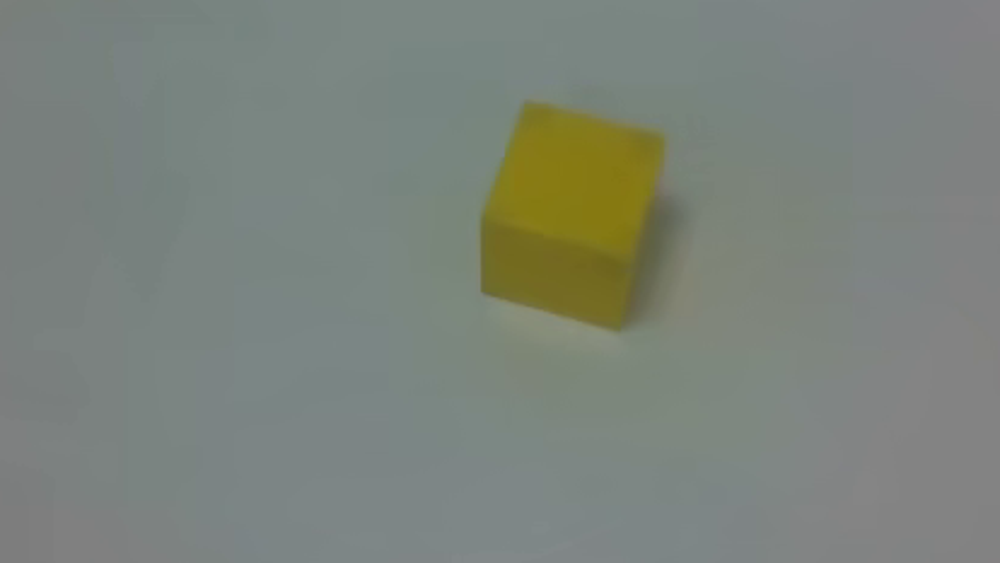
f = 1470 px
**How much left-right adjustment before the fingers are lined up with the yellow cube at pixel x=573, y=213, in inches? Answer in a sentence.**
Centering the tool tip on the yellow cube at pixel x=573, y=213 calls for a sideways translation of 2 inches to the right.

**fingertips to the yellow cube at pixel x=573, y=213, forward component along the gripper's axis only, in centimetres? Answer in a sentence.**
The axial distance from the jaws to the yellow cube at pixel x=573, y=213 is 24 centimetres.

